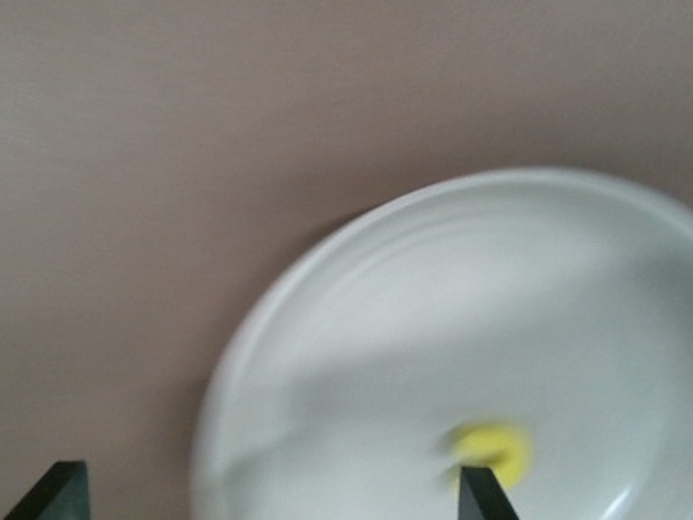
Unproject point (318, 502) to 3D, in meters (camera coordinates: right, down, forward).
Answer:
(-0.010, 0.087, 0.226)

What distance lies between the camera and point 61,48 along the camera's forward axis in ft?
0.643

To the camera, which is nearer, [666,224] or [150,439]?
[666,224]

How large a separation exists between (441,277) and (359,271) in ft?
0.094

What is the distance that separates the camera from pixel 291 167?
8.23 inches

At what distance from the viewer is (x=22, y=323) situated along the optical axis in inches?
8.33

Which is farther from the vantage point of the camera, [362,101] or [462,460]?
[462,460]

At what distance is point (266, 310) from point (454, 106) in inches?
3.58

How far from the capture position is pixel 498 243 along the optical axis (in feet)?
0.696

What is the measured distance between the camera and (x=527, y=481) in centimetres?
23.4

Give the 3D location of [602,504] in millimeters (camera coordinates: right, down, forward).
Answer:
(95, 91, 239)

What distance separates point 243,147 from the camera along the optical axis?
0.678ft

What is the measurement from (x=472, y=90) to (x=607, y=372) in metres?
0.110

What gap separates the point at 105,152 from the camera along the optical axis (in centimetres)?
20.3

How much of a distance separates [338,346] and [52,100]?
0.124 m

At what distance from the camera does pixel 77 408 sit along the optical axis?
219 mm

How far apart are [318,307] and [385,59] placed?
0.275 feet

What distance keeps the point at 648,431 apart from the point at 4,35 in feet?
0.850

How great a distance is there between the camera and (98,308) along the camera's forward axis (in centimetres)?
21.3

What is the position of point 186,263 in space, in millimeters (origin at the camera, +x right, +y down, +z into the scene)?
(-54, 1, 212)
